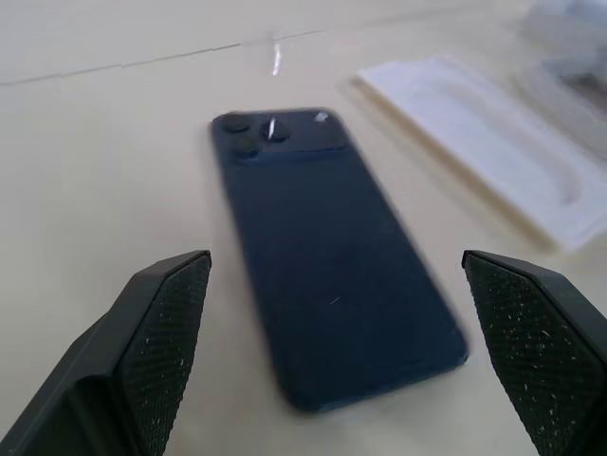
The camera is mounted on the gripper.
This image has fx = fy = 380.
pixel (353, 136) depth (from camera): 22.8 centimeters
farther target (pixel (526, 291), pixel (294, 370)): pixel (294, 370)
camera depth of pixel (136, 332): 6.2 centimeters
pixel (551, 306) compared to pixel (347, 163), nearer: pixel (551, 306)
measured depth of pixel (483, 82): 28.7 centimeters
